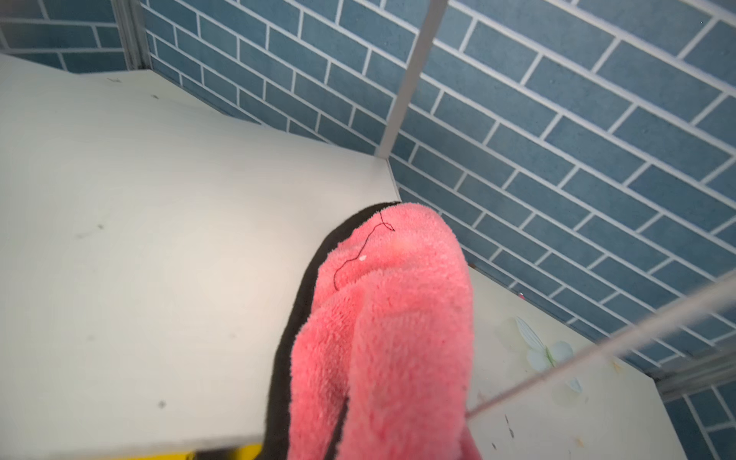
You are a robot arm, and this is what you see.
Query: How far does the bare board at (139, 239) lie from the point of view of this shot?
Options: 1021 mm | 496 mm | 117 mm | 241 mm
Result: 117 mm
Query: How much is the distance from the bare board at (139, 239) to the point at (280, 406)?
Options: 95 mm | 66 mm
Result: 95 mm
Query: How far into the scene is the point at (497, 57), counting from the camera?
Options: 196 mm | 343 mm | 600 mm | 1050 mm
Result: 343 mm
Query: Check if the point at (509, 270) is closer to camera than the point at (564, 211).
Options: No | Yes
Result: No
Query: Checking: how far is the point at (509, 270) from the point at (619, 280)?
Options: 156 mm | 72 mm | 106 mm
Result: 156 mm
